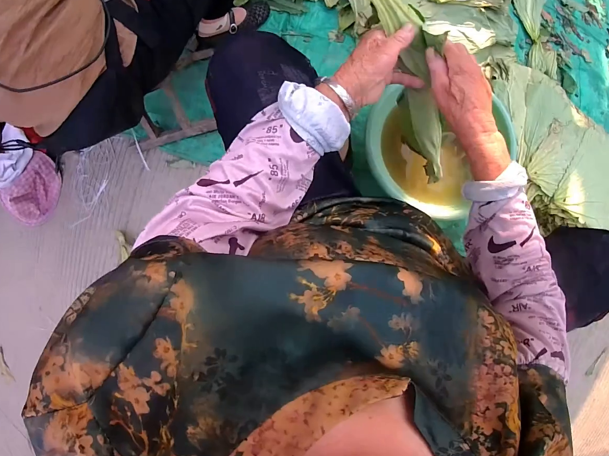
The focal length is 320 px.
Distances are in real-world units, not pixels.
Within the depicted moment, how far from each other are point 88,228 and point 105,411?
100.1 cm

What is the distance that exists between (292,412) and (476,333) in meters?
0.151

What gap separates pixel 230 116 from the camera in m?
0.361

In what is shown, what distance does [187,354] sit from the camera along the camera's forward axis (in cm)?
16.7

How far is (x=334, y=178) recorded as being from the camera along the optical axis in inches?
16.60

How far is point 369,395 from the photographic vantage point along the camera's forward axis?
161 millimetres

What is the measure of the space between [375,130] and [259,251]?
49.9 centimetres

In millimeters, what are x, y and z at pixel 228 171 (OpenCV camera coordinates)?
(-77, -56, 312)

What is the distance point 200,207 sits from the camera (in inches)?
11.64

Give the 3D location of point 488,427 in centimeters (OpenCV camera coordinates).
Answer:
(12.8, 14.1, 16.3)

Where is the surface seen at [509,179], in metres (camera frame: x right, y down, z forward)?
(0.214, -0.047, 0.281)

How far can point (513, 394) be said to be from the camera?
16.5cm

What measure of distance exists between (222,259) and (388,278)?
0.124 meters

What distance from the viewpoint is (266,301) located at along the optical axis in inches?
8.56

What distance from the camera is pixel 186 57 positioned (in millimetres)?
709

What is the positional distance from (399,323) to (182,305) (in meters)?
0.160

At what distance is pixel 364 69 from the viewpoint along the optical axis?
301 mm
